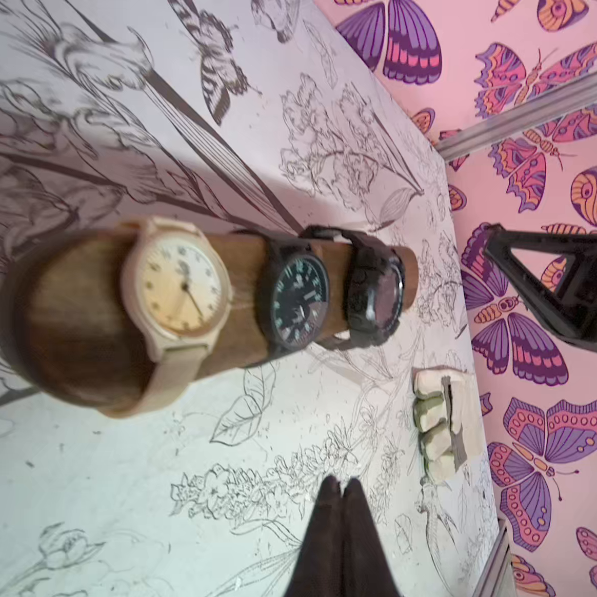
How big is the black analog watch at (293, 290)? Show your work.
Real size ~ 4.4 cm
Edge pixels: (286, 354), (299, 245)
Size in the image = sqrt((299 - 286)**2 + (354 - 245)**2) = 110 px
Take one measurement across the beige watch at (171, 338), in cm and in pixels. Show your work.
Real size ~ 5.5 cm
Edge pixels: (165, 406), (182, 221)
Size in the image = sqrt((182 - 165)**2 + (406 - 221)**2) = 186 px
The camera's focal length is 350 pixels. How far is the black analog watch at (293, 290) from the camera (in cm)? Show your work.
Distance from the camera = focal length * real size / size in the image = 350 * 4.4 / 110 = 14.0 cm
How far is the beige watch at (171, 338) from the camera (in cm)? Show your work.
Distance from the camera = focal length * real size / size in the image = 350 * 5.5 / 186 = 10.3 cm
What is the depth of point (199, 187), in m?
0.22
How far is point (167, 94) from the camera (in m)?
0.22
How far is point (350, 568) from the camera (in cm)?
6.7
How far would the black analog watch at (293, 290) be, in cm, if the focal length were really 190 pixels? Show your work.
Distance from the camera = focal length * real size / size in the image = 190 * 4.4 / 110 = 7.6 cm
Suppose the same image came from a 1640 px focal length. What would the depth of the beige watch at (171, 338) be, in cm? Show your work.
Distance from the camera = focal length * real size / size in the image = 1640 * 5.5 / 186 = 48.5 cm
